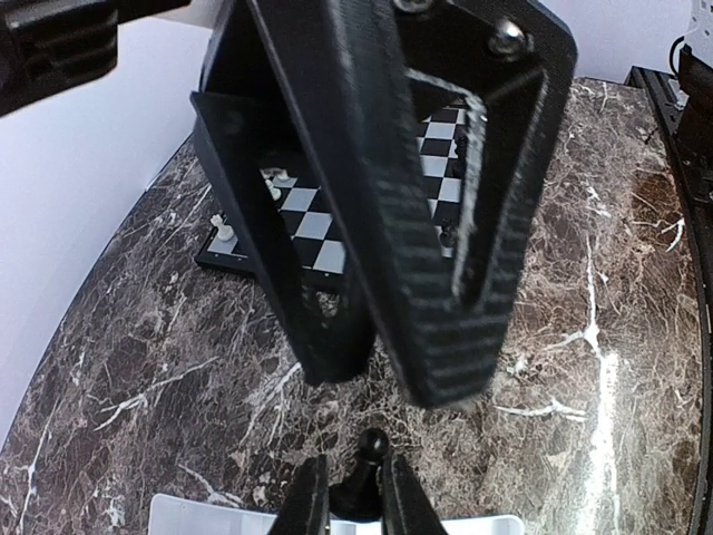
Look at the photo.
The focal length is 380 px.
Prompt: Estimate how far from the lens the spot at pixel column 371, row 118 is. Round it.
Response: It's 5 centimeters away.

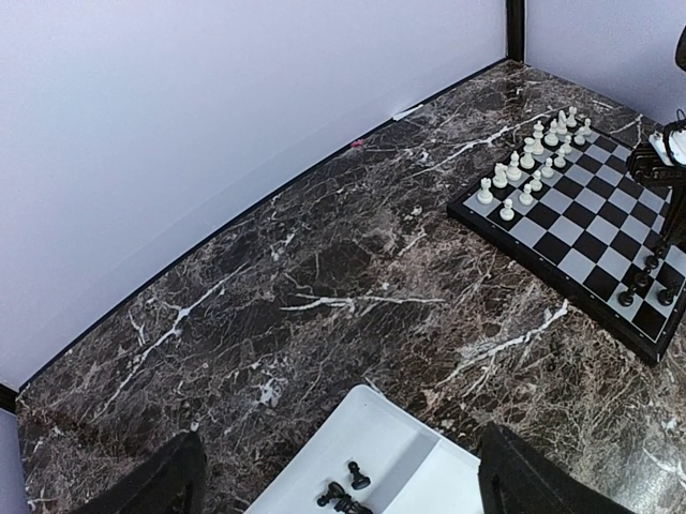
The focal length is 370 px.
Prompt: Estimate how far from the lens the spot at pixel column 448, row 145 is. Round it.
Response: It's 49 centimeters away.

